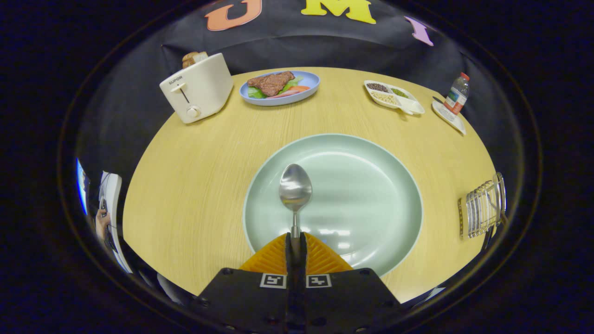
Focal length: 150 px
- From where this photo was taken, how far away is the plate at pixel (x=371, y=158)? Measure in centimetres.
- About 19.2 cm from the camera.
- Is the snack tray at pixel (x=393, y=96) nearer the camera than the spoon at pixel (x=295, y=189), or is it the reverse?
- The spoon, it seems.
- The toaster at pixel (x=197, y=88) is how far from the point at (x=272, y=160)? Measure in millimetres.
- About 242 mm, straight-line.
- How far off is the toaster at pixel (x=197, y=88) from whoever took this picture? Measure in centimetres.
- 19.2 cm or so.
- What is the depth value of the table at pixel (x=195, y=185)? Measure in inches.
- Approximately 7.4 in.
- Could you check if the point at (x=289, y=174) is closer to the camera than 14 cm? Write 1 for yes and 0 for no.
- 0
